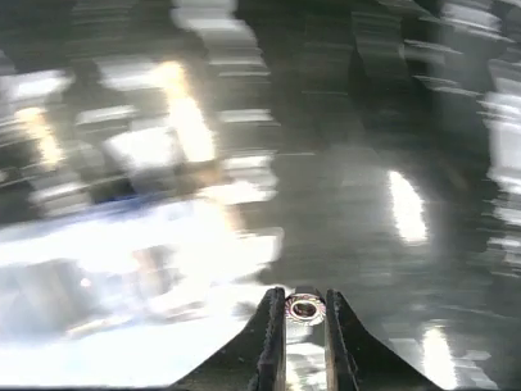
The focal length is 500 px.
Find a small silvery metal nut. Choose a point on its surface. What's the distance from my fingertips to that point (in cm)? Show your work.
Where the fingertips would meet: at (305, 303), depth ≈ 14.9 cm
Small silvery metal nut: at (304, 308), depth ≈ 14.9 cm
Forward = object depth - fingertip depth = 14.9 - 14.9 = 0.0 cm
Right of the fingertips ≈ 0.0 cm
Down from the fingertips ≈ 0.2 cm
Total distance = √(forward² + right² + down²) = √(0.0² + 0.0² + 0.2²) = 0.2 cm
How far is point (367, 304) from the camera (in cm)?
23.7
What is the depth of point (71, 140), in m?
0.211
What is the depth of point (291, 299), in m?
0.146
